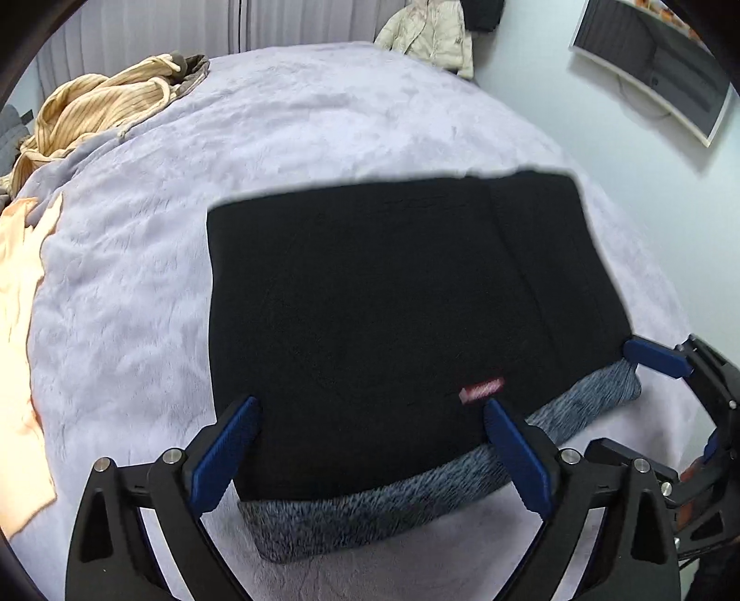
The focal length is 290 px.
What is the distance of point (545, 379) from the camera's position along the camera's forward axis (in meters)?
0.142

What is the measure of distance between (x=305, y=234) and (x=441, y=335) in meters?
0.105

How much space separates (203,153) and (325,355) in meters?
0.340

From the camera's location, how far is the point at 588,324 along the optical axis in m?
0.163

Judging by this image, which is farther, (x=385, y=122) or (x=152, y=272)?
(x=385, y=122)

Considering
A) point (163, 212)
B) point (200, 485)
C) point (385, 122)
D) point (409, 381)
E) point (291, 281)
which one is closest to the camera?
point (200, 485)

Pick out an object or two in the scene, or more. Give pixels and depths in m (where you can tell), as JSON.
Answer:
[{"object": "screen", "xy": [657, 65]}, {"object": "lavender bed blanket", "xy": [139, 324], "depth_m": 0.178}]

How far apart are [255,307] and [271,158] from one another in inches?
9.16

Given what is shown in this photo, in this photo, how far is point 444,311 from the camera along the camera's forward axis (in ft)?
0.522

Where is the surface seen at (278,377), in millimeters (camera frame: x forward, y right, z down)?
(135, -46, 31)

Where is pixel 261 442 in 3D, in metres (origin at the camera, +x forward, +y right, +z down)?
(0.117, -0.051, 0.059)

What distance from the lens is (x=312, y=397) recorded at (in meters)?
0.132

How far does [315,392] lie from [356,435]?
29 mm

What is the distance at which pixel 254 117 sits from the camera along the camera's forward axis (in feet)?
1.121

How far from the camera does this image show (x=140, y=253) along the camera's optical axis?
0.215 m

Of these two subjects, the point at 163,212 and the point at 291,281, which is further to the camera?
the point at 163,212

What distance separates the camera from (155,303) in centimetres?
19.0

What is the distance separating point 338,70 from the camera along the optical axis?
1.815ft
